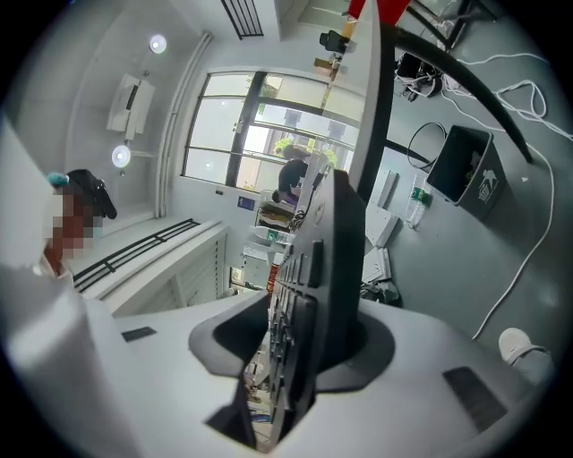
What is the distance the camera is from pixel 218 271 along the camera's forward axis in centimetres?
342.3

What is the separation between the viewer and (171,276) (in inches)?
67.44

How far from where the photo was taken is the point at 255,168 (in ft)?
10.40

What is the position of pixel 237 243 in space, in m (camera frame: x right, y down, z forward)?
(-1.348, 0.489, 3.459)

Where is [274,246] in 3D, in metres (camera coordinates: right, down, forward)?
(-0.304, 0.461, 2.931)

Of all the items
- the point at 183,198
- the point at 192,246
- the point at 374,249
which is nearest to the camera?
the point at 374,249

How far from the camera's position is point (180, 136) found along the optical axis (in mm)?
2577

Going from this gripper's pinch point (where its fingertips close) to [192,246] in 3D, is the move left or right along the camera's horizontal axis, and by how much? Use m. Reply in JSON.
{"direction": "left", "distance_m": 1.826}

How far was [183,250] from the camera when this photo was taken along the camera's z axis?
2083mm

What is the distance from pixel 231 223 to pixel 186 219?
1.36 meters

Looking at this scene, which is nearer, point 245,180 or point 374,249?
point 374,249

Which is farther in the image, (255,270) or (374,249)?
(255,270)

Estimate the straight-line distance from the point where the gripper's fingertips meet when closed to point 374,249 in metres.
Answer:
0.83

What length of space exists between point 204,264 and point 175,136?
350.3 cm

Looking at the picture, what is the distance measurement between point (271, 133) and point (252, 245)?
275.1 centimetres

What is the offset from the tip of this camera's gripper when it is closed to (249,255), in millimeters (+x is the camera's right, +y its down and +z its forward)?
(-903, 648, 2947)

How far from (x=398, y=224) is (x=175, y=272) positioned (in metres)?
2.85

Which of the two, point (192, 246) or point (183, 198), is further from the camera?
point (183, 198)

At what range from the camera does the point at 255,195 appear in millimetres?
3129

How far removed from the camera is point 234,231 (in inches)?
132.62

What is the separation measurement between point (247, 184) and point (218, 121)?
1.90 metres

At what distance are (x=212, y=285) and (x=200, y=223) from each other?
1823 millimetres

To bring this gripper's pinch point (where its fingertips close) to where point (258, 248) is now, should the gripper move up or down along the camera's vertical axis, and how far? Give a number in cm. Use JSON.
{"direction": "down", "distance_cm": 46.0}

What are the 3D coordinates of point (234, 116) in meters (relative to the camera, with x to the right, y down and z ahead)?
(-1.362, -2.742, 2.724)

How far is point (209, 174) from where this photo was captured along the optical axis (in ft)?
10.45

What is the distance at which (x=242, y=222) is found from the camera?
3301 mm

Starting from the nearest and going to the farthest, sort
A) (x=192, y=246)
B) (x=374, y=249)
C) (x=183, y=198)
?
(x=374, y=249) → (x=192, y=246) → (x=183, y=198)
